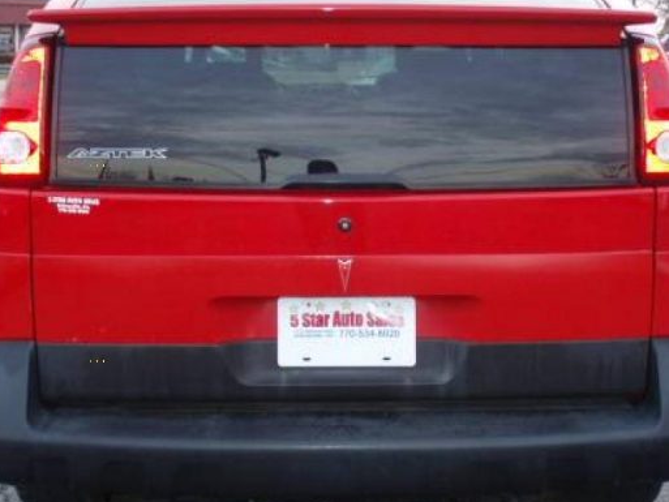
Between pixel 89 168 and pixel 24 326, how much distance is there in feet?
1.50

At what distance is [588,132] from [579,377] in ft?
2.16

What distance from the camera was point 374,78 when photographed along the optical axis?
2.98m

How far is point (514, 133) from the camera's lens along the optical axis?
9.79 ft

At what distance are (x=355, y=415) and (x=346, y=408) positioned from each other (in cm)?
3

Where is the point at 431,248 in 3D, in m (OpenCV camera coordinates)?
(0.25, -0.01, 2.93)

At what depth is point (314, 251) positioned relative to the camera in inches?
115

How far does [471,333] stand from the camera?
2.98 meters

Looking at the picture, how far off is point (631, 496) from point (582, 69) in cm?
153

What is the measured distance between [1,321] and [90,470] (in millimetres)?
468

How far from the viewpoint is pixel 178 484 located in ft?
9.54

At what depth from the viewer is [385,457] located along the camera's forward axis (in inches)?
113

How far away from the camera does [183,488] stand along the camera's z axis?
2.91 metres

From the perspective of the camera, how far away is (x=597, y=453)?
9.58ft

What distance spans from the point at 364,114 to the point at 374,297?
0.48 meters

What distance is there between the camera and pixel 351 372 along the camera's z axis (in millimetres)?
2980

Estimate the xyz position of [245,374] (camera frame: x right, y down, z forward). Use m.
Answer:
(-0.24, 0.33, 2.98)

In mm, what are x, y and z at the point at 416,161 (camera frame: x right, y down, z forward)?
(216, -236, 2952)
